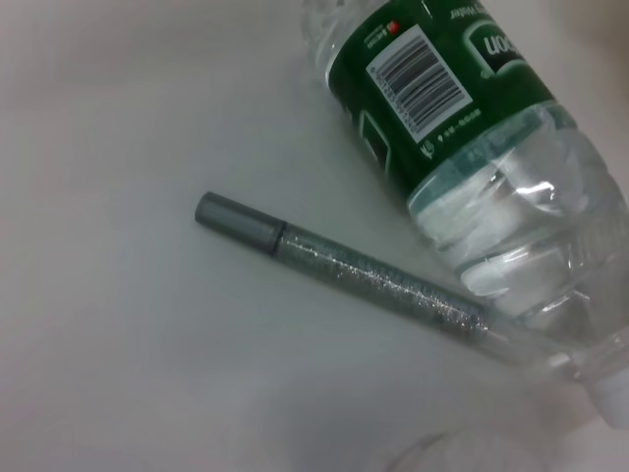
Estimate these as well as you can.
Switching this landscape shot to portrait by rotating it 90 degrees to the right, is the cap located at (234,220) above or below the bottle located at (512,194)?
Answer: above
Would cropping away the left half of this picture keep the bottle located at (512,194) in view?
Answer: yes
